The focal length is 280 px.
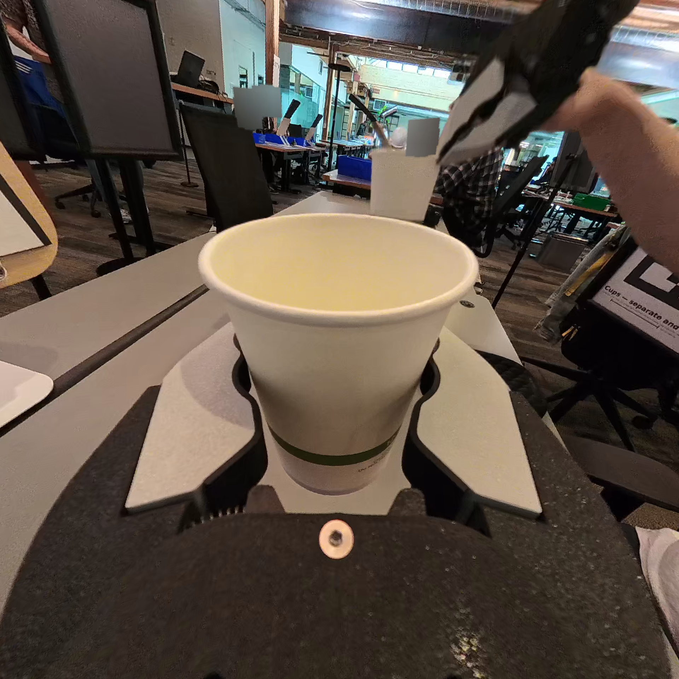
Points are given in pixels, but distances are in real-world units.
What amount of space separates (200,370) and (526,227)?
209.82 inches

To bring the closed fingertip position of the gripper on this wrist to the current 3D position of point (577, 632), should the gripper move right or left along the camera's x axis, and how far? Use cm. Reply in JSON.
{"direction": "right", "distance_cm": 3.5}

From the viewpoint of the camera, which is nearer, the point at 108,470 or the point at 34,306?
the point at 108,470

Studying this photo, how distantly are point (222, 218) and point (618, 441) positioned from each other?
2.057 metres

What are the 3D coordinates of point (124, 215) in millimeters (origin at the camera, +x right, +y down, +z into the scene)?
(-2074, -1200, 2750)

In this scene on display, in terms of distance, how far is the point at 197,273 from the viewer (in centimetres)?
57.6

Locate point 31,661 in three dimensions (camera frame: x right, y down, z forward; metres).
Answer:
(-0.043, 0.045, 0.040)

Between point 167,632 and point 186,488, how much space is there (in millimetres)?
24

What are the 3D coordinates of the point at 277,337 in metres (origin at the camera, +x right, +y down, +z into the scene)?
(-0.016, 0.000, 0.072)

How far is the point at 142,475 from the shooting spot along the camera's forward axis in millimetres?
62

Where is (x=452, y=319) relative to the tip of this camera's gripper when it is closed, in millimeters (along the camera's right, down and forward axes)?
(236, -35, 448)

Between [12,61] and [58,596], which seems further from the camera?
[12,61]

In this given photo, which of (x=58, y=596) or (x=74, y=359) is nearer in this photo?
(x=58, y=596)

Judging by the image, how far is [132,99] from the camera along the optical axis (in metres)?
0.668

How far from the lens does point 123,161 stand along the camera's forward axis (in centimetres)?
72.5

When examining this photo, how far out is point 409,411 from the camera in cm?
36.3

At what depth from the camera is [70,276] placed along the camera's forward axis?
1.781m

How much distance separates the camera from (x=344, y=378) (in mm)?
79

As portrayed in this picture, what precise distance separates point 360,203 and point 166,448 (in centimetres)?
177.8

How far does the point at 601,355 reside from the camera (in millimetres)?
1033

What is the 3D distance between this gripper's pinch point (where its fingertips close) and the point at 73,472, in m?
0.275

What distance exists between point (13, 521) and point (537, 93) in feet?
1.848

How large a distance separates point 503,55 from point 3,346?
63.1 cm

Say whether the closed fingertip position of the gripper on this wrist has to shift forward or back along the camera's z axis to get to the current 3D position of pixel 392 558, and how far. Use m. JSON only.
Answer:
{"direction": "back", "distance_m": 0.097}

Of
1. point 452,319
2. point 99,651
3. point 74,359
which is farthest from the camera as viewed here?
point 452,319

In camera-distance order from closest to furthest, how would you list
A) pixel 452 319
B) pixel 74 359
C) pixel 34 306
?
pixel 74 359 → pixel 34 306 → pixel 452 319

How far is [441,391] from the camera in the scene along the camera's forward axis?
0.285 feet
